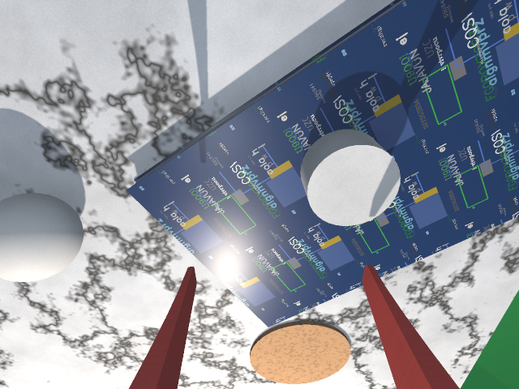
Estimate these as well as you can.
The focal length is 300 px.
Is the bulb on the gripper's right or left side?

Left for the bulb.

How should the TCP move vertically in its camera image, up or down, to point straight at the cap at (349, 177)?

Up, as the camera sees it.

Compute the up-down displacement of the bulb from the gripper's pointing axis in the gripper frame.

Jog 1.3 centimeters up.

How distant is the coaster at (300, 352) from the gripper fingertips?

The gap is 17.2 centimeters.

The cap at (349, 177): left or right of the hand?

Right, I think.

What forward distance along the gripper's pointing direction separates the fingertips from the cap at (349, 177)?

Roughly 2.3 centimeters.

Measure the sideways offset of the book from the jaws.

Roughly 5.4 centimeters right for the book.

